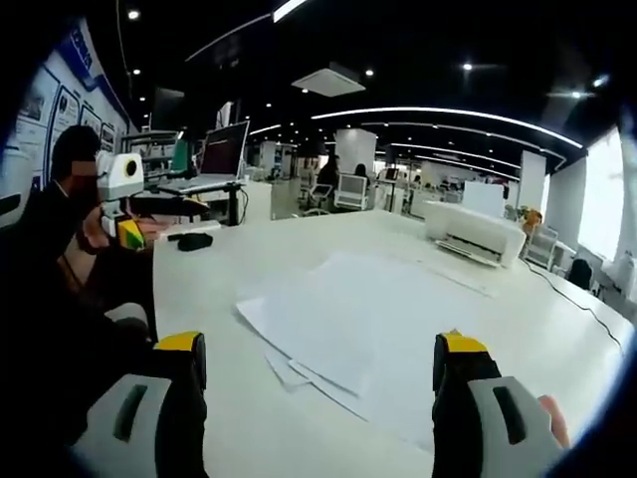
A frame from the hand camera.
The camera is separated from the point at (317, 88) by 2.897m.
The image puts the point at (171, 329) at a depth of 0.221m.
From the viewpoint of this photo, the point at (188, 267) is 0.383m away.
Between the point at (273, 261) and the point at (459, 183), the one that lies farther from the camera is the point at (459, 183).
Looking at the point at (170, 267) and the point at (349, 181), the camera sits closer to the point at (170, 267).
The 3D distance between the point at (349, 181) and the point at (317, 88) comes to 1.806m.
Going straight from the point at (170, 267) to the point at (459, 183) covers 6.067m.
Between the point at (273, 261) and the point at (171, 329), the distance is 0.272m.
